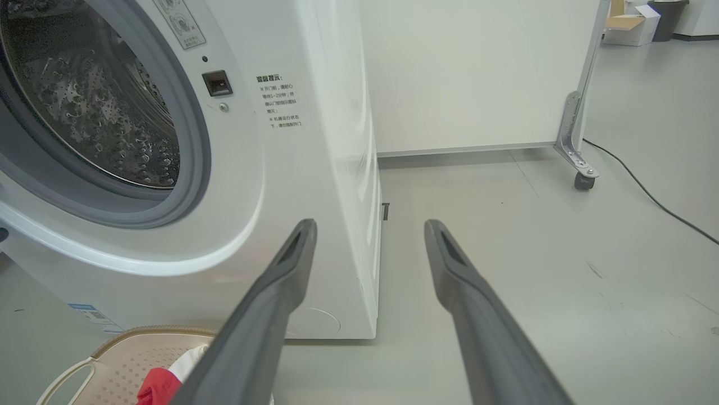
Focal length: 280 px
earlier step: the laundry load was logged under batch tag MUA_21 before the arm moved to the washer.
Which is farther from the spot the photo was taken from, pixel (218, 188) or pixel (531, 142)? Pixel (531, 142).
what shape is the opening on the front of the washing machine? the opening is round.
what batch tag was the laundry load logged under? it was logged under batch tag MUA_21.
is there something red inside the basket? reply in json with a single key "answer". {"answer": "yes"}
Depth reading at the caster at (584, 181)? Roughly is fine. Approximately 0.65 m.
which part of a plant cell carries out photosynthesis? the chloroplast
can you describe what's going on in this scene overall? a white front-loading washing machine stands on a pale grey floor with its drum open, and a basket with some red and white fabric sits in front of it. two grey gripper fingers reach in from the bottom of the view. behind the washer there's a white board on a wheeled stand, with a dark cable running across the floor.
